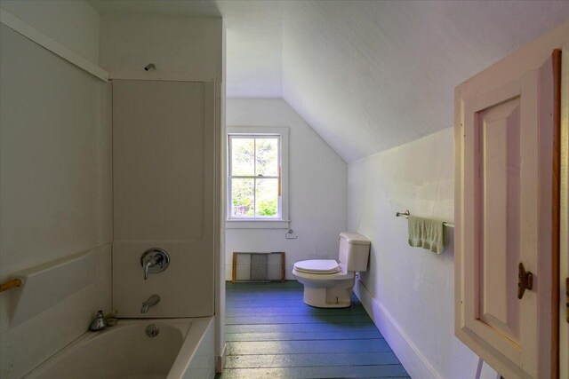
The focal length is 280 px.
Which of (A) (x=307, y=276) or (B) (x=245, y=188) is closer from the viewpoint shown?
(A) (x=307, y=276)

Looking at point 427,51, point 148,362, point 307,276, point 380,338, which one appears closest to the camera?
point 427,51

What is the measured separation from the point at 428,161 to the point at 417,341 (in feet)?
3.57

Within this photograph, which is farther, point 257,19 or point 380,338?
point 380,338

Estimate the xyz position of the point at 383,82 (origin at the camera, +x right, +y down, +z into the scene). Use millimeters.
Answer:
(530, -575, 1477)

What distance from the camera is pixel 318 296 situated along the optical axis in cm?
270

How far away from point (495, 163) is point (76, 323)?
1.96 metres

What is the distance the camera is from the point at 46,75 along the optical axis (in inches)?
50.1

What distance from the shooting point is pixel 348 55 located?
1538 millimetres

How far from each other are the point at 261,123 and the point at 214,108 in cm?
176

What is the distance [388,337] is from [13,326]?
2197 mm

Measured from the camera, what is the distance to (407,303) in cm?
182

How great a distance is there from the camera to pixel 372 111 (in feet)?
5.94

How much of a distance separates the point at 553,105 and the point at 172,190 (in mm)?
1698

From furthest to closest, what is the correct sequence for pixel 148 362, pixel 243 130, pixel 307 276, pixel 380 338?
pixel 243 130
pixel 307 276
pixel 380 338
pixel 148 362

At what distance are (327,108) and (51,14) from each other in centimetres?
187

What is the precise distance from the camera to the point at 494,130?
2.31ft

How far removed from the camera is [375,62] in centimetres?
140

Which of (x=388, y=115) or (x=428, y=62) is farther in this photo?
(x=388, y=115)

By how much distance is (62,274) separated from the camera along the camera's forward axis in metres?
1.33

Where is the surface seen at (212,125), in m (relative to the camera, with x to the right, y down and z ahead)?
(-0.45, -0.40, 1.72)

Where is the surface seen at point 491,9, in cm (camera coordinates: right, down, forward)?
(59, -52, 79)

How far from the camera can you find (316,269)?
103 inches
